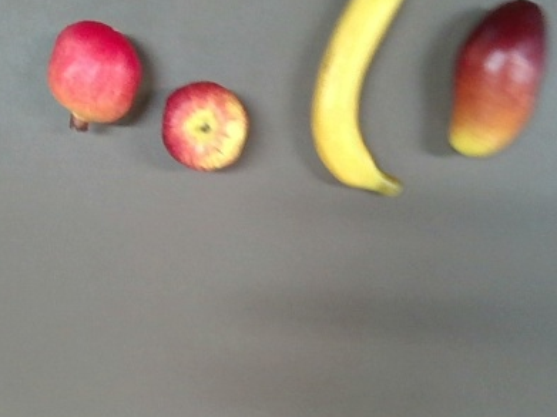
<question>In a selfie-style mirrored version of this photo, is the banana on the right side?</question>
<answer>No.</answer>
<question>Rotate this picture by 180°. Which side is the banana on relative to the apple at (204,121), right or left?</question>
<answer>Left.</answer>
